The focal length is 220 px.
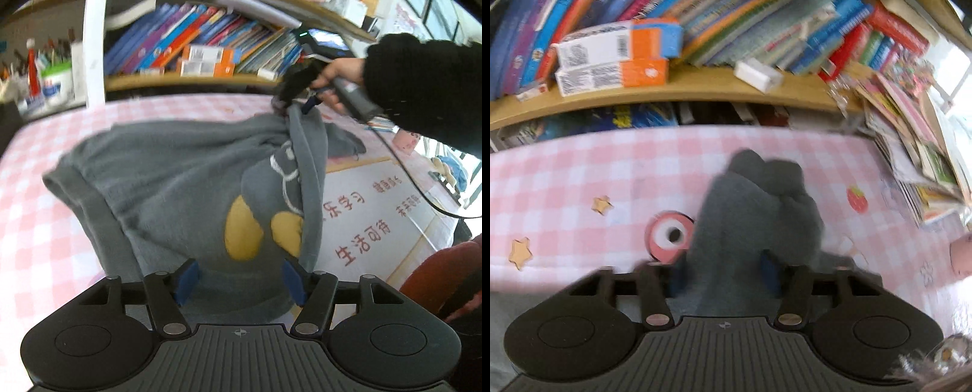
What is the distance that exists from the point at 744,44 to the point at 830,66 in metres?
0.168

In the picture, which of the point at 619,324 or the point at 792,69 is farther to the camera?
the point at 792,69

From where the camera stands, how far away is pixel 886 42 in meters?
0.290

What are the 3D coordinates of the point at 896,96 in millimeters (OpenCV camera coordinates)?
(275, -166, 250)

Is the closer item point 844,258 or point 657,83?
point 844,258

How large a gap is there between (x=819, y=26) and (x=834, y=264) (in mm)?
331

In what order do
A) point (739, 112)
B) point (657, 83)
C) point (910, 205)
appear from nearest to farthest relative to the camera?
point (657, 83)
point (910, 205)
point (739, 112)

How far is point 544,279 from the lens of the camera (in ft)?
0.489

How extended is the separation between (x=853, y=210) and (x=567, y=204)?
1.079ft

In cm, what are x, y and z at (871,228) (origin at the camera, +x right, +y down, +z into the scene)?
(18.7, 3.6, 24.0)

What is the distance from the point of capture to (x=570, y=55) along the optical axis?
168mm

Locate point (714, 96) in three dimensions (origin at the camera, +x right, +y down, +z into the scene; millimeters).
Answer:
(-12, -132, 265)

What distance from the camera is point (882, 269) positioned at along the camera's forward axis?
8.38 inches

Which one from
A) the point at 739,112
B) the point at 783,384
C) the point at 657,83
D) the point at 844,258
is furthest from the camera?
the point at 739,112

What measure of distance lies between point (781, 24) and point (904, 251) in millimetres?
360

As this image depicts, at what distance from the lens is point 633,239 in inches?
7.39

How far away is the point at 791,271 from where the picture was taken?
90mm

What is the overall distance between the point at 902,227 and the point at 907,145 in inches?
4.74

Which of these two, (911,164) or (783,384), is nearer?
(783,384)

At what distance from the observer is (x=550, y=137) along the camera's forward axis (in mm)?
267

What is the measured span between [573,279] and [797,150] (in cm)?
29.5

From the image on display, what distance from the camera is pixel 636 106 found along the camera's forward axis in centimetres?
34.2

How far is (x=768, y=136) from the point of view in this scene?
0.284 meters
